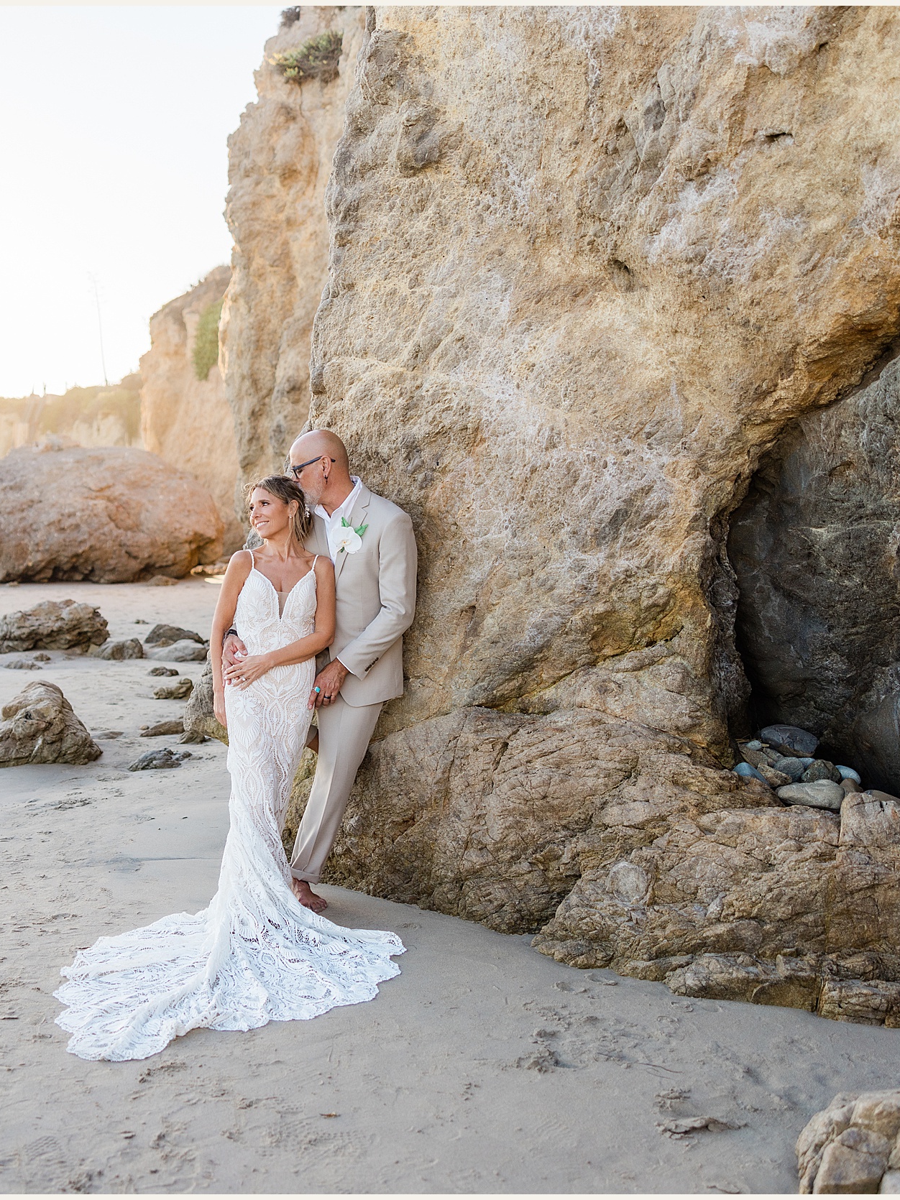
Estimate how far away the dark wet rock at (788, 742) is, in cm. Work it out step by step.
Opposite edges: (761, 729), (815, 752)
True span ≈ 24.7 cm
Apparent span = √((815 - 761)² + (752 - 729)²) = 59 px
Focal length ≈ 1140 px
Depth = focal length · true span / apparent span = 1140 · 24.7 / 59 = 477.3 cm
